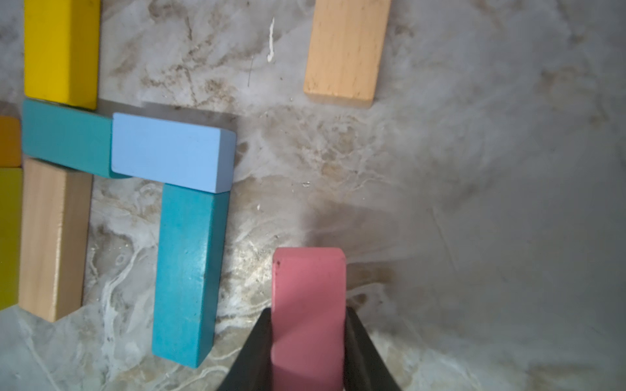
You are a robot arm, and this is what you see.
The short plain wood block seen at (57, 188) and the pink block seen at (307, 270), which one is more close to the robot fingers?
pink block
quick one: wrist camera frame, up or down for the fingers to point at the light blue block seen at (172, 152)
up
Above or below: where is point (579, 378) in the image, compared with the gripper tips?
below
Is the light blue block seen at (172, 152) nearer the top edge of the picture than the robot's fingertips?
yes
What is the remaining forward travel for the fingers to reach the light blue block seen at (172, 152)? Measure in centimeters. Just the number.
4.0
